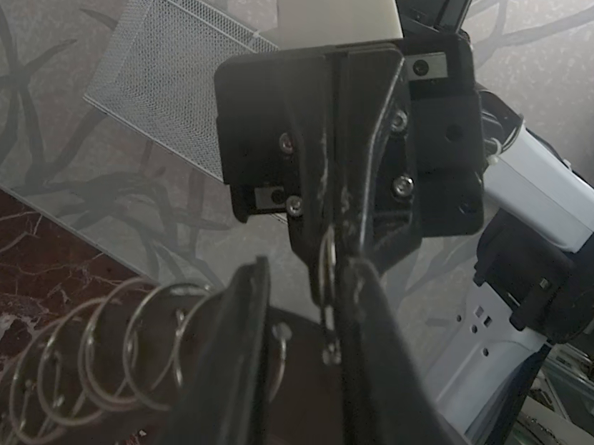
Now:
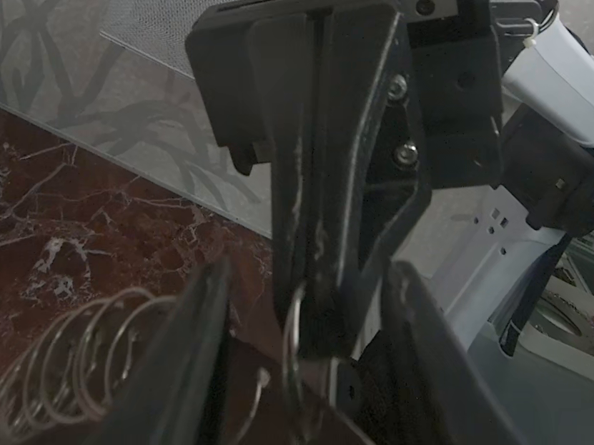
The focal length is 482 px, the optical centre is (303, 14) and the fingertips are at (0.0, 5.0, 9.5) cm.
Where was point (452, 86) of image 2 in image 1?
[441, 137]
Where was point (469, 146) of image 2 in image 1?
[456, 193]
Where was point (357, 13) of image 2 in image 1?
[369, 55]
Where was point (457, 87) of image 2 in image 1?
[446, 139]
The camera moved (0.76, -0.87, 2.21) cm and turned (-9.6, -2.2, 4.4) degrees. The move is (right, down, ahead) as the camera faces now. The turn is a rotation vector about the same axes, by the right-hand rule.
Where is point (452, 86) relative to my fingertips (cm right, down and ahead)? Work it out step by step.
In image 1: (441, 137)
Lens distortion: small, but non-square pixels can throw off triangulation
Depth by eye: about 15.9 cm
Right of the camera: about 4.9 cm
Down from the camera: about 2.2 cm
Offset = (right, down, depth) - fingertips = (4.9, 2.2, 15.9) - (0.0, 5.0, 9.5) = (4.9, -2.8, 6.4) cm
Between the fingers? no
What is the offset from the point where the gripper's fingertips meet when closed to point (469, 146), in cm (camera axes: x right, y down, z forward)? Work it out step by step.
In image 1: (456, 193)
Lens distortion: small, but non-square pixels can throw off triangulation
Depth by eye: about 16.1 cm
Right of the camera: about 5.6 cm
Down from the camera: about 4.1 cm
Offset = (right, down, depth) - fingertips = (5.6, 4.1, 16.1) - (0.0, 5.0, 9.5) = (5.6, -0.9, 6.6) cm
Between the fingers? no
